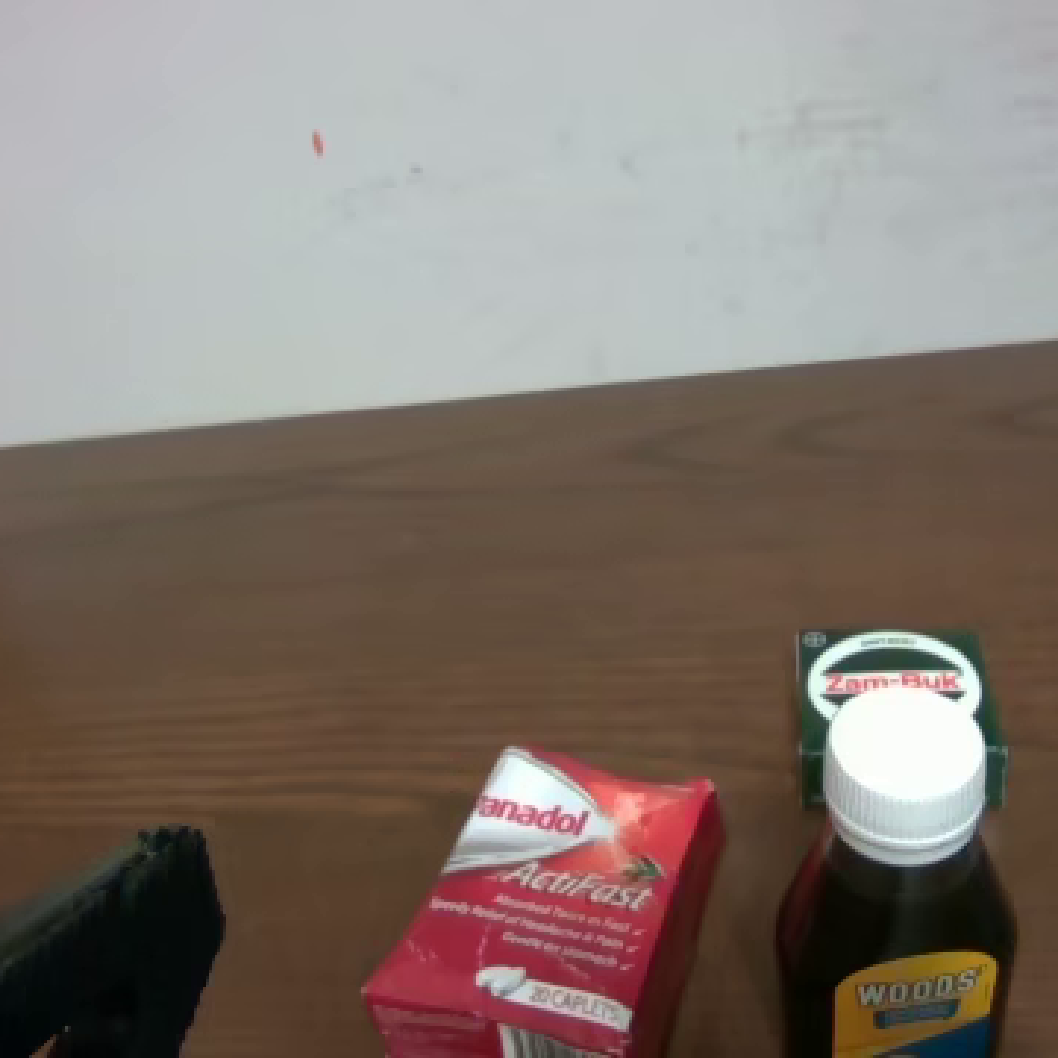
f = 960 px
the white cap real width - 29 millimetres.
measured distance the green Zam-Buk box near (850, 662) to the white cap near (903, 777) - 154 millimetres.
